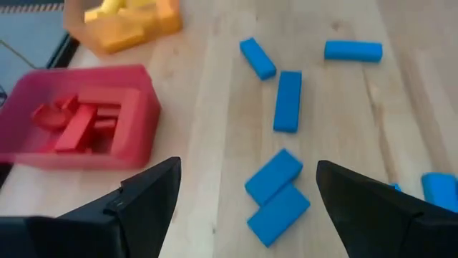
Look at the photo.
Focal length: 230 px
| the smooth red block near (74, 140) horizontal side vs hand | Left |
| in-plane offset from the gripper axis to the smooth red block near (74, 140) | Left: 20.1 centimetres, down: 5.1 centimetres |
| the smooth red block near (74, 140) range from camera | 28.0 centimetres |
